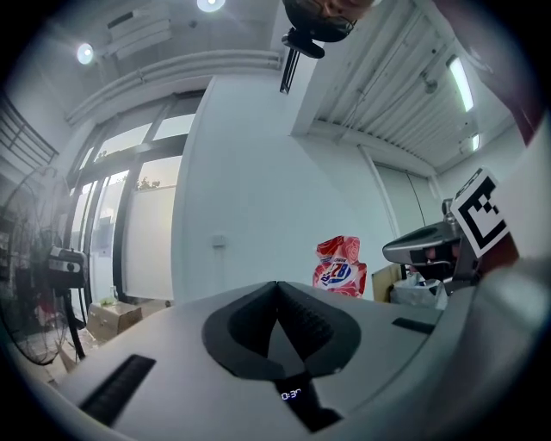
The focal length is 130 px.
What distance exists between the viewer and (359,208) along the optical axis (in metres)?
1.343

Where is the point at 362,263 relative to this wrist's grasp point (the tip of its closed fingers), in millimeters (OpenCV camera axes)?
(241, 75, 216)

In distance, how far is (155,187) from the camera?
1266mm

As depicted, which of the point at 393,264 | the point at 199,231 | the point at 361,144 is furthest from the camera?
the point at 361,144

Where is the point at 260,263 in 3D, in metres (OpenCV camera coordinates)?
(-0.116, 0.331, 0.956)

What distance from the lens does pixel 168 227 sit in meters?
1.162

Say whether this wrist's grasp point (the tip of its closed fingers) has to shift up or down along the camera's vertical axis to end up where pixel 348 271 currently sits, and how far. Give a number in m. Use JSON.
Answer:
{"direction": "down", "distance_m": 0.101}

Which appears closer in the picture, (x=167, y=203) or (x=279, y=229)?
(x=279, y=229)

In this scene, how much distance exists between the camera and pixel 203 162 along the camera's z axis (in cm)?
110.3

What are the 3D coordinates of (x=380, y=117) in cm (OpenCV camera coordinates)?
(168.4, -165.0, 144.1)

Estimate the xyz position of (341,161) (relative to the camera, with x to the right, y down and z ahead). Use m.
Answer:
(0.849, -0.753, 1.507)

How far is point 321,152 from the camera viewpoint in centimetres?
146.2

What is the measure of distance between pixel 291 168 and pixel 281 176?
161 mm

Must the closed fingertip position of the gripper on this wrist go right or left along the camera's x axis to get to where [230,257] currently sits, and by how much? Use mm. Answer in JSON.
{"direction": "left", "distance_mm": 346}

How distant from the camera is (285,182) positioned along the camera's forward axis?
1.214m

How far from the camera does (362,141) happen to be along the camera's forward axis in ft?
5.460

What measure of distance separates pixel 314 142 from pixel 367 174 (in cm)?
87.5

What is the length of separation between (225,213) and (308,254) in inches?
30.15

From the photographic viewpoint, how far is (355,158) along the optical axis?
162.0cm

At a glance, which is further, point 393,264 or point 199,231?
point 393,264

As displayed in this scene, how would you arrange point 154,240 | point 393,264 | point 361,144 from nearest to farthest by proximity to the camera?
1. point 154,240
2. point 393,264
3. point 361,144

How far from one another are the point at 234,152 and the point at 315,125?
1140 mm

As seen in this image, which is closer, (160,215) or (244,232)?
(244,232)

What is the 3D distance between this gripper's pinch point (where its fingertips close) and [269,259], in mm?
906

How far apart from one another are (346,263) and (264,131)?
1.597 meters

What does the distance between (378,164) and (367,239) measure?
5.773 feet

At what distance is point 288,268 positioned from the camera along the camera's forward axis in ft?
3.238
